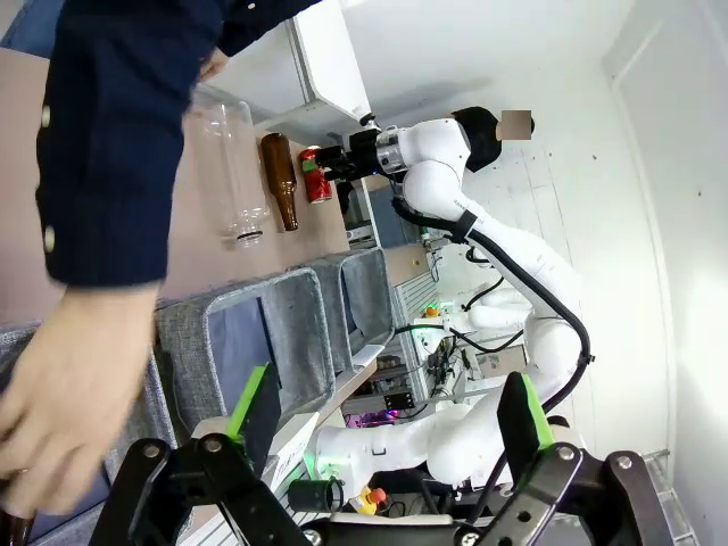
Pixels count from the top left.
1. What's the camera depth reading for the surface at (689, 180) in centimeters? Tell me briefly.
The estimated depth of the surface at (689, 180) from the camera is 243.7 centimetres.
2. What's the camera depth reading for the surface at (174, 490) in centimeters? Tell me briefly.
The estimated depth of the surface at (174, 490) from the camera is 9.2 centimetres.
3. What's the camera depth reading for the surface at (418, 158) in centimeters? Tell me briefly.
The estimated depth of the surface at (418, 158) from the camera is 77.5 centimetres.
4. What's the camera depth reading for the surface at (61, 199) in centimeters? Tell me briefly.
The estimated depth of the surface at (61, 199) from the camera is 18.3 centimetres.
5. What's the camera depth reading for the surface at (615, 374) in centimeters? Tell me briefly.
The estimated depth of the surface at (615, 374) from the camera is 329.9 centimetres.
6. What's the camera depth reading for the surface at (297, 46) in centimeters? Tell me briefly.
The estimated depth of the surface at (297, 46) from the camera is 110.9 centimetres.
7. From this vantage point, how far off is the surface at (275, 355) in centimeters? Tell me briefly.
In this image, the depth of the surface at (275, 355) is roughly 67.2 centimetres.
